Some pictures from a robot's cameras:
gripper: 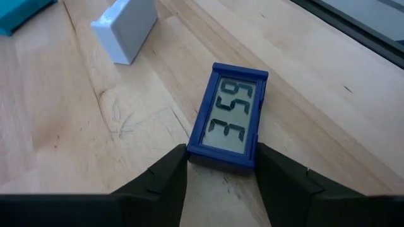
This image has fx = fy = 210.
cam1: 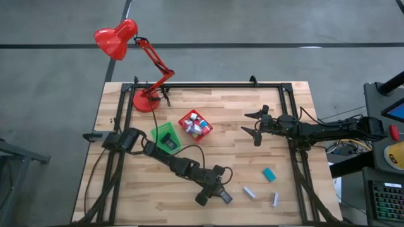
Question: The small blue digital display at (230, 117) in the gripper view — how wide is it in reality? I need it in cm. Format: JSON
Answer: {"answer_cm": 3.2}

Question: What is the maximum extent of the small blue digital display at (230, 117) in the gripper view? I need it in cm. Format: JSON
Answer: {"answer_cm": 6.0}

